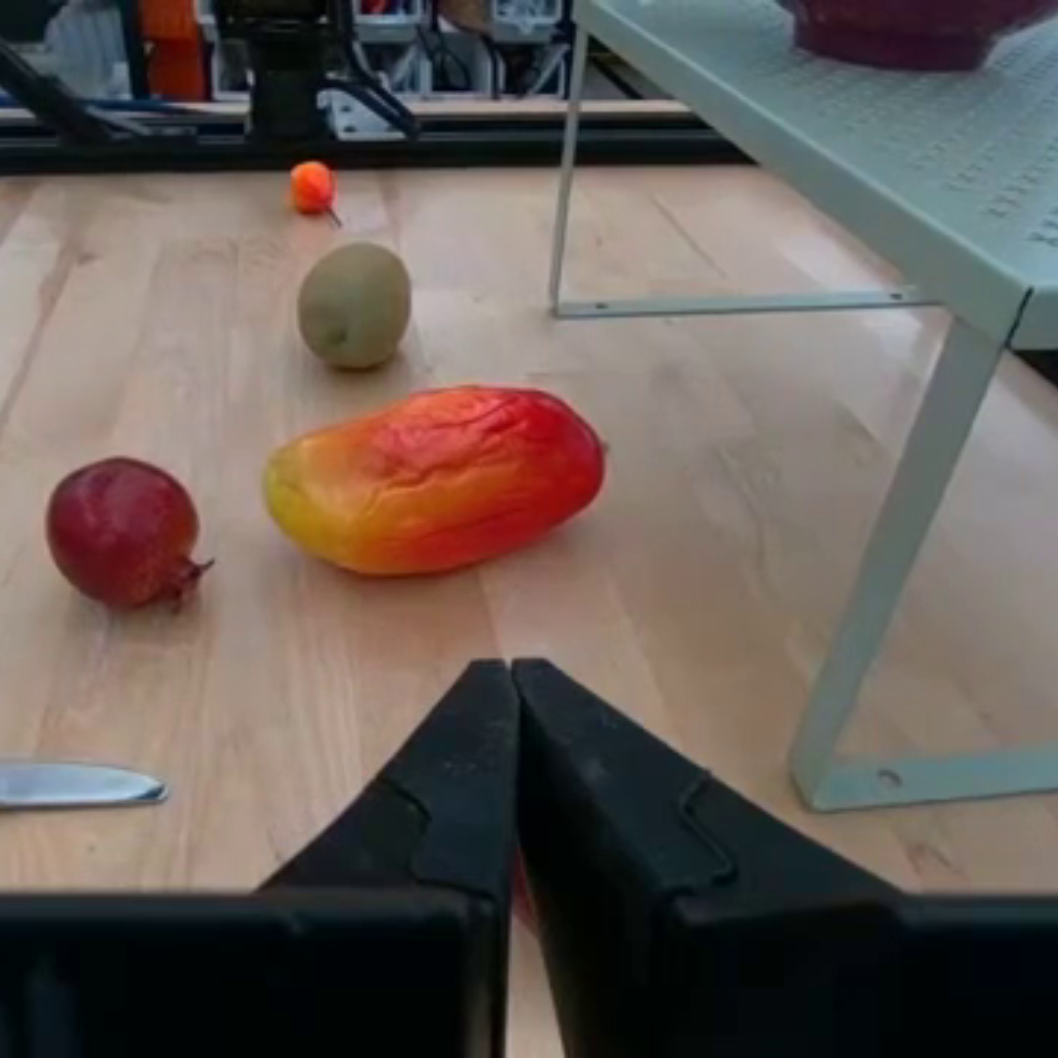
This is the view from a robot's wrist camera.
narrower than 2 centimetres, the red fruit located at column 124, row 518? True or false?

False

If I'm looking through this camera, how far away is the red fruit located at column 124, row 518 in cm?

The camera is 30.1 centimetres from the red fruit located at column 124, row 518.

